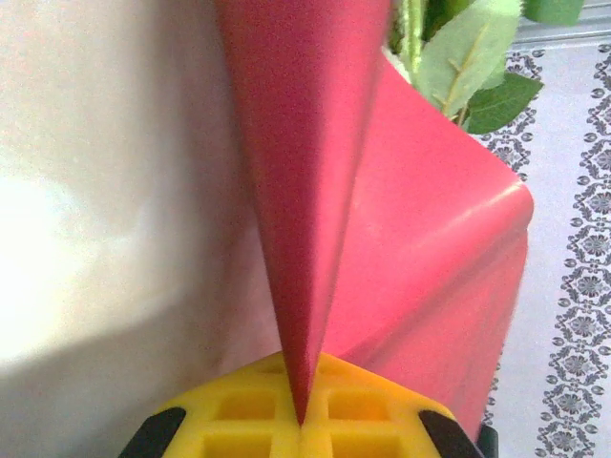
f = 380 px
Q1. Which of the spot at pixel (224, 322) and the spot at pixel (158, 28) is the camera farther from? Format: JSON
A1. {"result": "spot at pixel (224, 322)"}

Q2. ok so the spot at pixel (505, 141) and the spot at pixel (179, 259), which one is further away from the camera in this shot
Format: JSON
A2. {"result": "spot at pixel (505, 141)"}

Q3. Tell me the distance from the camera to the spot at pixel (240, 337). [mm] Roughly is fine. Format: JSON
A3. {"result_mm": 100}

